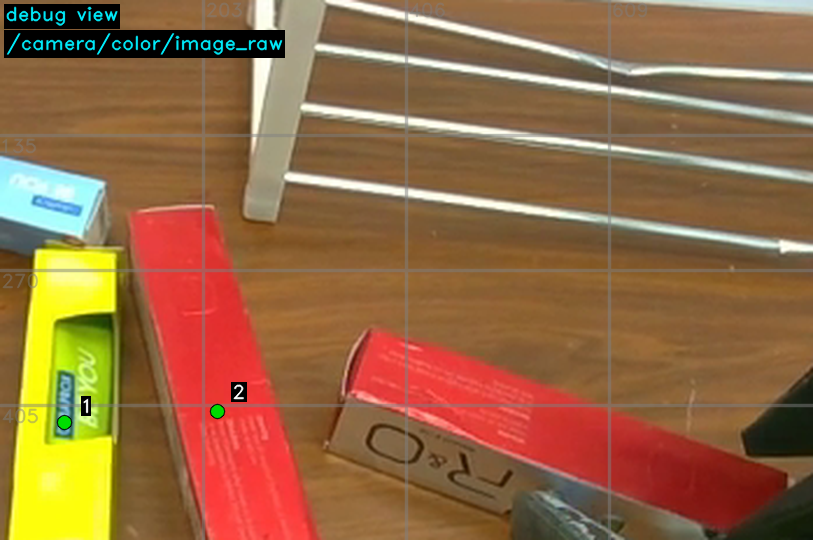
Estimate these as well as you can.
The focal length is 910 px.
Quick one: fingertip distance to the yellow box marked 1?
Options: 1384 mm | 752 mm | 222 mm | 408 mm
222 mm
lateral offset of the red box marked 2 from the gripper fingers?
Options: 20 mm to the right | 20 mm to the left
20 mm to the left
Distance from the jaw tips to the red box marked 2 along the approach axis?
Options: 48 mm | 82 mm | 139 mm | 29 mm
139 mm
